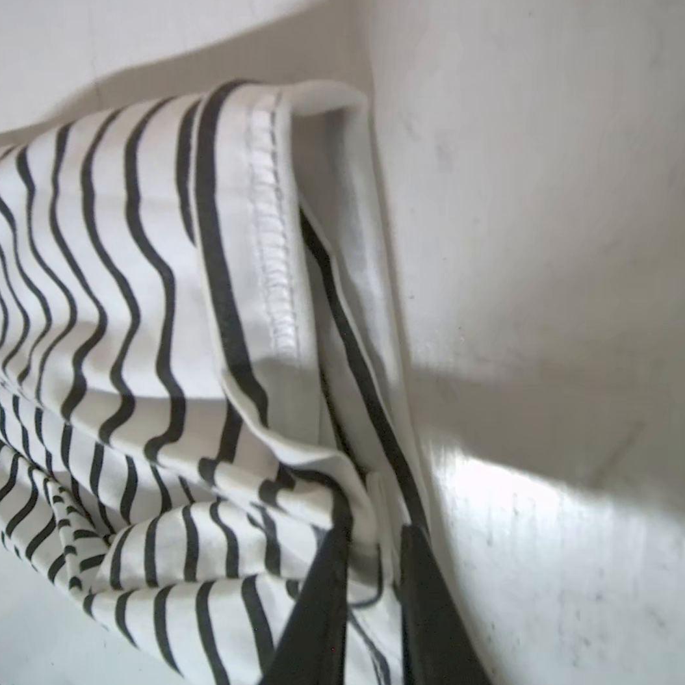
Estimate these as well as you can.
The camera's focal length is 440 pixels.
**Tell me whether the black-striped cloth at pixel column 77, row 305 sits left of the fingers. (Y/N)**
Y.

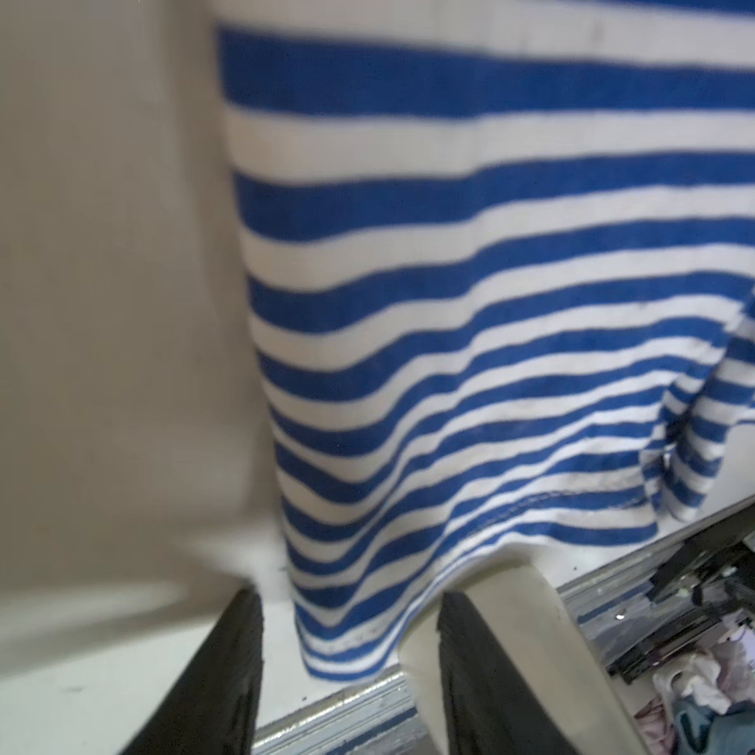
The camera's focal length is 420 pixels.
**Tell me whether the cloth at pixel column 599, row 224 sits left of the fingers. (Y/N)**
N.

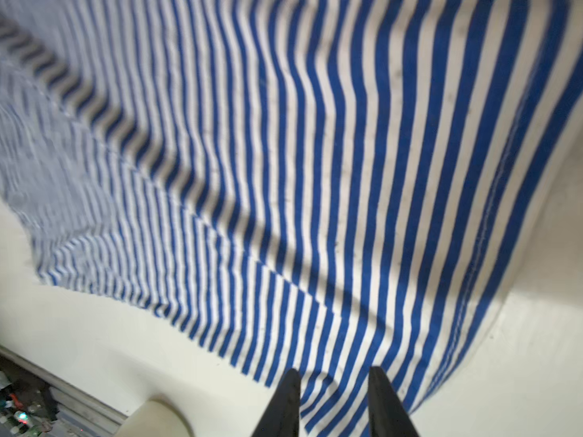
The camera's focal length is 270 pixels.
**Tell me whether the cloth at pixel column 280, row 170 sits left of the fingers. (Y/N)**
Y.

